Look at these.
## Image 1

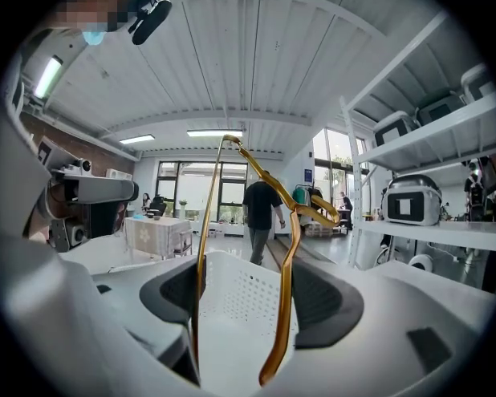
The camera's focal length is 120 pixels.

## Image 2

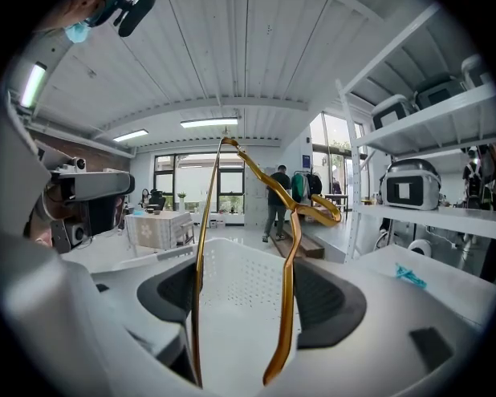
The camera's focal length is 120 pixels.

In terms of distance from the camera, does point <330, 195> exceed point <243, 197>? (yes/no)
no
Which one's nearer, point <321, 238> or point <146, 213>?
point <146, 213>
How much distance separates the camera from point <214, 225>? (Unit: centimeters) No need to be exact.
roughly 372 centimeters
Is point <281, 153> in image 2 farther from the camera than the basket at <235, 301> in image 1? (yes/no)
yes
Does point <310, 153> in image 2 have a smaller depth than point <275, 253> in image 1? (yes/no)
no
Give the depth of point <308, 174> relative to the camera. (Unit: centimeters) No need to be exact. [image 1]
roughly 364 centimeters
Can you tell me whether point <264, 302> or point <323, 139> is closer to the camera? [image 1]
point <264, 302>
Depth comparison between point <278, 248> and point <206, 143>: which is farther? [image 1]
point <206, 143>
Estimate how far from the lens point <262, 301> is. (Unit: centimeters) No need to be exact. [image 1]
roughly 21 centimeters
